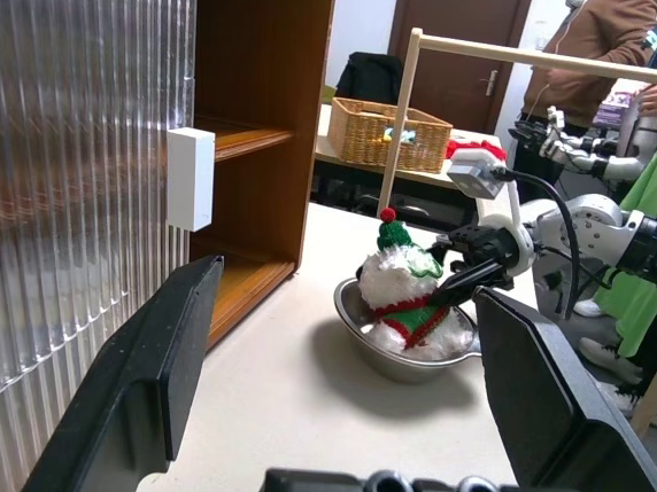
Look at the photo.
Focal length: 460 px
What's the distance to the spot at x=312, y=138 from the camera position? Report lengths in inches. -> Around 18.3 inches.
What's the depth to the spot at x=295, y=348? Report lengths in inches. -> The camera is 16.6 inches from the spot at x=295, y=348.
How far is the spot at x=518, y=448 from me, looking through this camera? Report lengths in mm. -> Roughly 87 millimetres.
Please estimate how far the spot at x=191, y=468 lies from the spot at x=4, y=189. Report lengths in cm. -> They're about 20.6 centimetres apart.
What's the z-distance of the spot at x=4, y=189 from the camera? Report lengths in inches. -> Roughly 6.6 inches.
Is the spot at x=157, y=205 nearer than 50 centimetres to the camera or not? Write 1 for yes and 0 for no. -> 1
